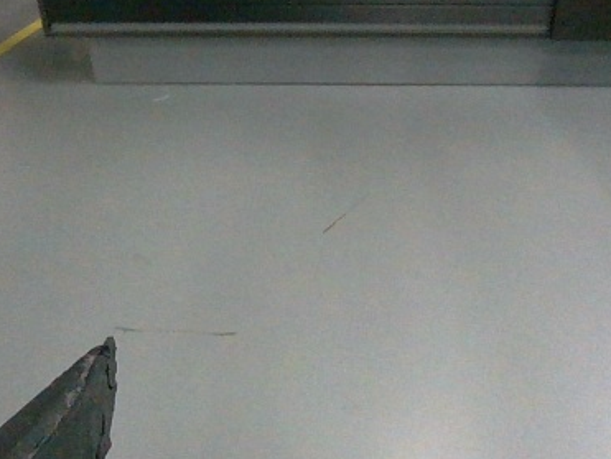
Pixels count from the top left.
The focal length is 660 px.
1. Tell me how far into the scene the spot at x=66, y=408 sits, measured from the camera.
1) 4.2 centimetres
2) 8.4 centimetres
2
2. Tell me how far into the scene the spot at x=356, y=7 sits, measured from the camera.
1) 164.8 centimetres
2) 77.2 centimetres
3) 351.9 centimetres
1
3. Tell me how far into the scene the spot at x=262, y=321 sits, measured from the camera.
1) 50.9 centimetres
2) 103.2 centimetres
2
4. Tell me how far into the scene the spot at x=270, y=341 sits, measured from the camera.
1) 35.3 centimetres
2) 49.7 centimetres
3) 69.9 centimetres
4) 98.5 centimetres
4
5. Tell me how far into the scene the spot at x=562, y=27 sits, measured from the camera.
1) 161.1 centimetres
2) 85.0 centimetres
1
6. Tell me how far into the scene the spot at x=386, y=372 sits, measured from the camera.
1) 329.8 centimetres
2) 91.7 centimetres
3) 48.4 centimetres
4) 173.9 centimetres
2
